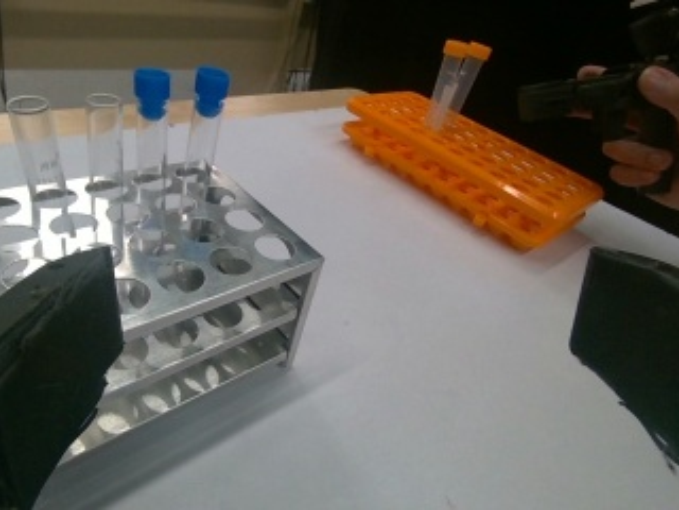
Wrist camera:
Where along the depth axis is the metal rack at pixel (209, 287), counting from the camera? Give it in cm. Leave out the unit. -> 17.4
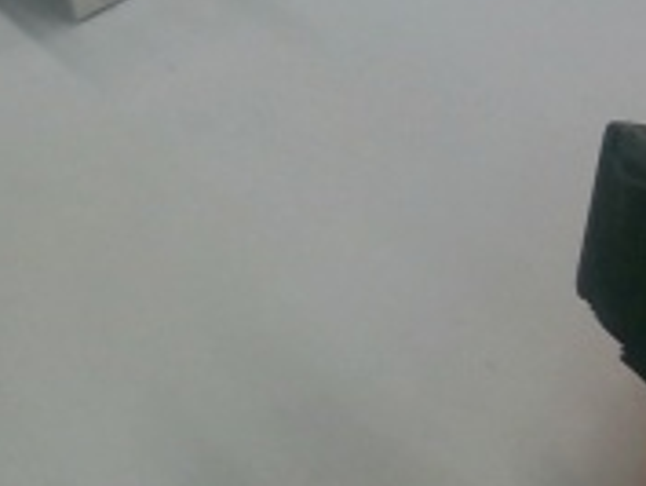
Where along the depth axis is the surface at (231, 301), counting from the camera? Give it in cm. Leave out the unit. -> 22.3
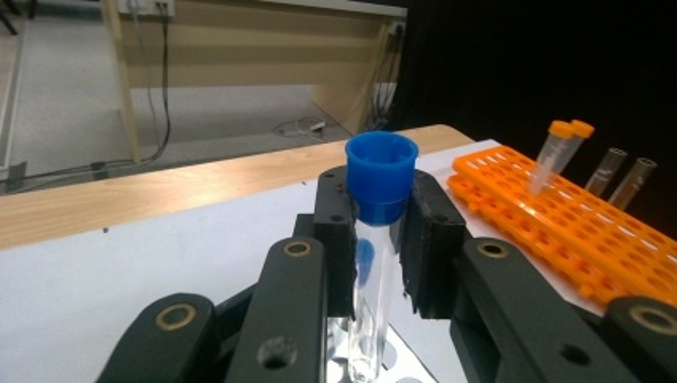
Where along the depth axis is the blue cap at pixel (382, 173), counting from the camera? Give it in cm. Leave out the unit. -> 8.5
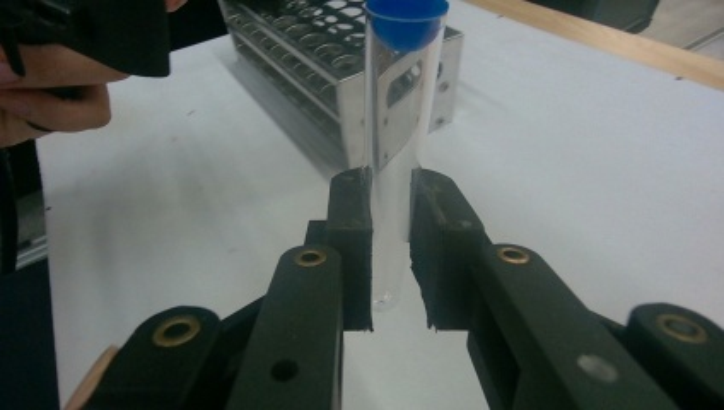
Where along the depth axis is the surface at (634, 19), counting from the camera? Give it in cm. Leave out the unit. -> 161.3
